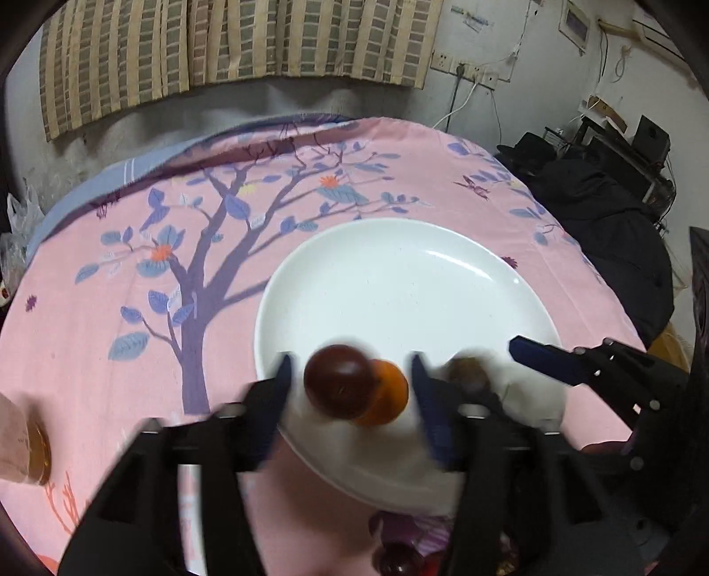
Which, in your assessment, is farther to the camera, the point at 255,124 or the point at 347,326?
the point at 255,124

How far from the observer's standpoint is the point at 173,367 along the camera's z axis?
168mm

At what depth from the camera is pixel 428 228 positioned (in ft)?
0.867

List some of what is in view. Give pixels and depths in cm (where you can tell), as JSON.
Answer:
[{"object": "small orange", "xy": [387, 392], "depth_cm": 14.5}, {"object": "dark plum", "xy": [339, 380], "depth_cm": 11.7}, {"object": "jar", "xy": [20, 438]}, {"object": "passion fruit", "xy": [465, 374], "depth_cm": 14.6}, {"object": "white plate", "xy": [399, 284], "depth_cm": 24.2}]

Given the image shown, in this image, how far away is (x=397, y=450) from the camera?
0.151 m

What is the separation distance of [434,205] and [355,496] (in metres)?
0.346

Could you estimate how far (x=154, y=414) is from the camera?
0.465ft

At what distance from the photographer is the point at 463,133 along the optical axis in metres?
0.944

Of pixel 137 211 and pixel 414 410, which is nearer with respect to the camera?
pixel 414 410

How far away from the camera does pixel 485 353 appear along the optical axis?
20.8cm

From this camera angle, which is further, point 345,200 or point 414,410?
point 345,200

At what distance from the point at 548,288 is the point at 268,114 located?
0.938 meters

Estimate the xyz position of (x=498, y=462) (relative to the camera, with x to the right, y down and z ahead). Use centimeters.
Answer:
(3.8, 4.4, 5.2)

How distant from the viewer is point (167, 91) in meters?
0.468

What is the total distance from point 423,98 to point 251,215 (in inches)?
36.71

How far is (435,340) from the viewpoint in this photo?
0.212 metres

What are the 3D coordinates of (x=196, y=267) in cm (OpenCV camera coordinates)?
(-14.6, -2.3, 22.8)

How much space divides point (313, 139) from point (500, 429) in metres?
0.470
